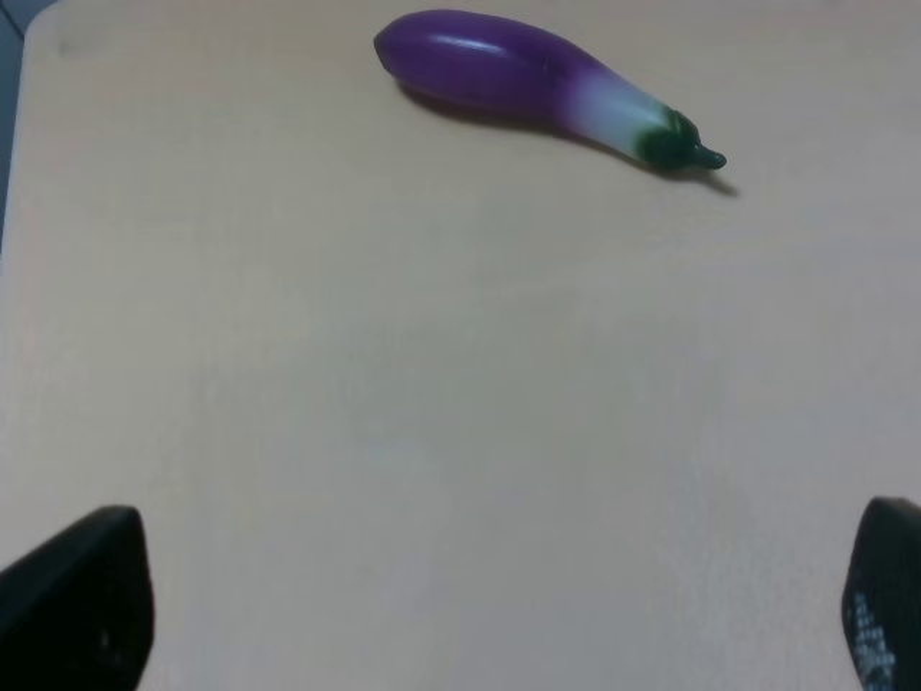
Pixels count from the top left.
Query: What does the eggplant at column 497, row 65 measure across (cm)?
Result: 4.4 cm
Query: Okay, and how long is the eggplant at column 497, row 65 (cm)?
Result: 18.4 cm
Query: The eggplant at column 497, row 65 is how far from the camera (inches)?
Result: 18.5 in
